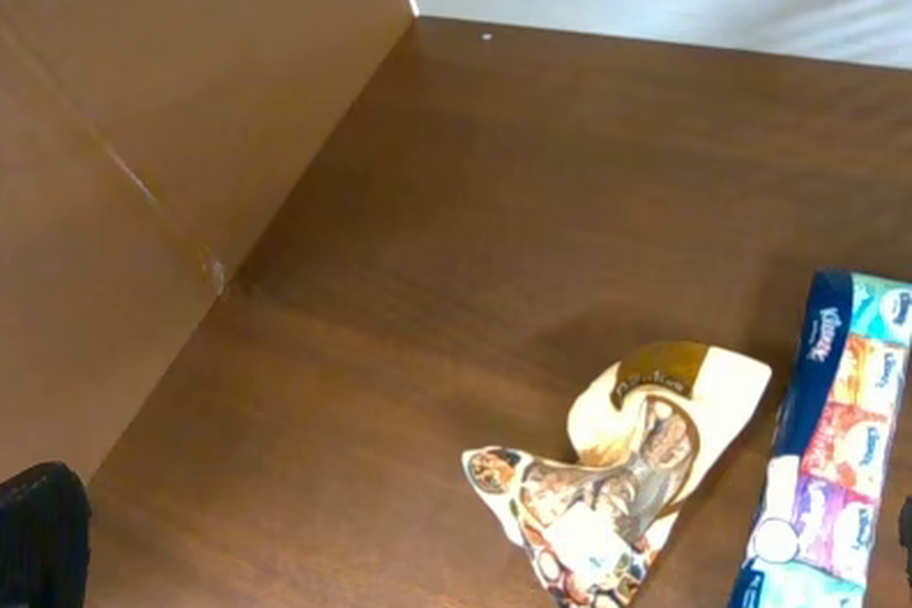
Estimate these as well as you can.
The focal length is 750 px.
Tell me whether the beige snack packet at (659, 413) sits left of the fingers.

No

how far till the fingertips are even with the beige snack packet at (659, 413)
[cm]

34cm

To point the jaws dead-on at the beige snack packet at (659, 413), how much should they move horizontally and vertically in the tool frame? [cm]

Right by 9cm, down by 27cm

